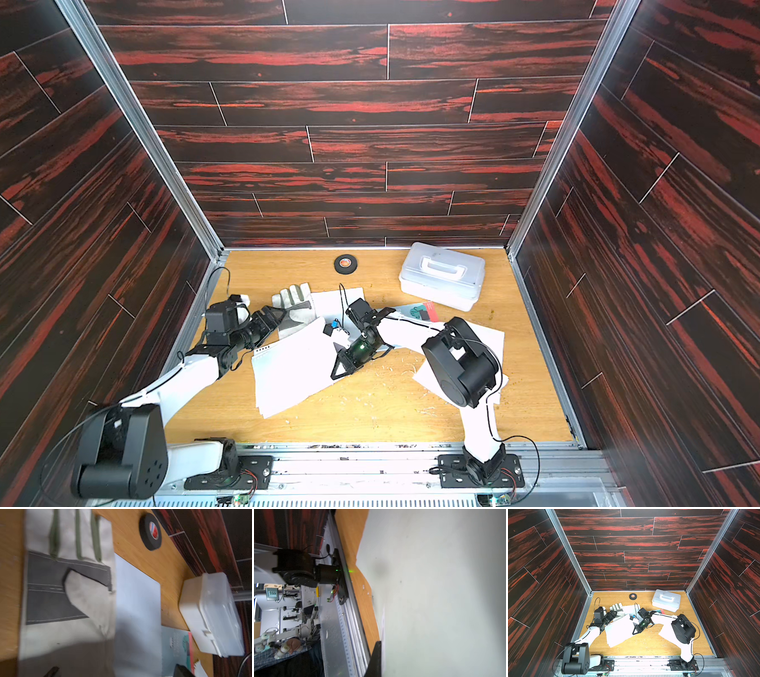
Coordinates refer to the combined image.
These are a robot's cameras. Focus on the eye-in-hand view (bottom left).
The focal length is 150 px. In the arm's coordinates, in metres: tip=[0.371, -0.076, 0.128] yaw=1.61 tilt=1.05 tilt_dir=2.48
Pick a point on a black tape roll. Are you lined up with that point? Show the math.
Black tape roll: at (150, 531)
Where the gripper would land if lowered vertically: (42, 654)
Error right in the image ≈ 0.225 m
Error up in the image ≈ 0.251 m
Image right, in the arm's axes = (cos(yaw), sin(yaw)) = (cos(1.61), sin(1.61)) = (-0.039, 0.999)
Image up, in the arm's axes = (-sin(yaw), cos(yaw)) = (-0.999, -0.039)
Move = error right * image right + error up * image up = 0.225 * (-0.039, 0.999) + 0.251 * (-0.999, -0.039) = (-0.260, 0.215) m
New position = tip + move = (0.371, -0.076) + (-0.260, 0.215) = (0.111, 0.139) m
Distance to move = sqrt((-0.260)^2 + 0.215^2) = 0.337 m
Lined up (within 0.02 m)? 0.337 >= 0.02, so no
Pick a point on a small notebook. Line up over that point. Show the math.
Small notebook: at (179, 645)
Where the gripper would land if lowered vertically: (42, 654)
Error right in the image ≈ 0.398 m
Error up in the image ≈ -0.017 m (measured parallel to the ground, though from here the point appears above the landing spot)
Image right, in the arm's axes = (cos(yaw), sin(yaw)) = (cos(1.61), sin(1.61)) = (-0.039, 0.999)
Image up, in the arm's axes = (-sin(yaw), cos(yaw)) = (-0.999, -0.039)
Move = error right * image right + error up * image up = 0.398 * (-0.039, 0.999) + (-0.017) * (-0.999, -0.039) = (0.001, 0.398) m
New position = tip + move = (0.371, -0.076) + (0.001, 0.398) = (0.372, 0.322) m
Distance to move = sqrt(0.001^2 + 0.398^2) = 0.398 m
Lined up before moving (within 0.02 m)? 0.398 >= 0.02, so no
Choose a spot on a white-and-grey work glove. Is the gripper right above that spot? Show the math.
White-and-grey work glove: at (69, 584)
Where the gripper would land if lowered vertically: (42, 654)
Error right in the image ≈ 0.025 m
Error up in the image ≈ 0.083 m
Image right, in the arm's axes = (cos(yaw), sin(yaw)) = (cos(1.61), sin(1.61)) = (-0.039, 0.999)
Image up, in the arm's axes = (-sin(yaw), cos(yaw)) = (-0.999, -0.039)
Move = error right * image right + error up * image up = 0.025 * (-0.039, 0.999) + 0.083 * (-0.999, -0.039) = (-0.084, 0.022) m
New position = tip + move = (0.371, -0.076) + (-0.084, 0.022) = (0.287, -0.054) m
Distance to move = sqrt((-0.084)^2 + 0.022^2) = 0.087 m
Lined up (within 0.02 m)? 0.087 >= 0.02, so no
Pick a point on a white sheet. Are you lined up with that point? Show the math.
White sheet: at (136, 616)
Where the gripper would land if lowered vertically: (42, 654)
Error right in the image ≈ 0.184 m
Error up in the image ≈ 0.052 m
Image right, in the arm's axes = (cos(yaw), sin(yaw)) = (cos(1.61), sin(1.61)) = (-0.039, 0.999)
Image up, in the arm's axes = (-sin(yaw), cos(yaw)) = (-0.999, -0.039)
Move = error right * image right + error up * image up = 0.184 * (-0.039, 0.999) + 0.052 * (-0.999, -0.039) = (-0.059, 0.182) m
New position = tip + move = (0.371, -0.076) + (-0.059, 0.182) = (0.312, 0.106) m
Distance to move = sqrt((-0.059)^2 + 0.182^2) = 0.191 m
Lined up (within 0.02 m)? 0.191 >= 0.02, so no
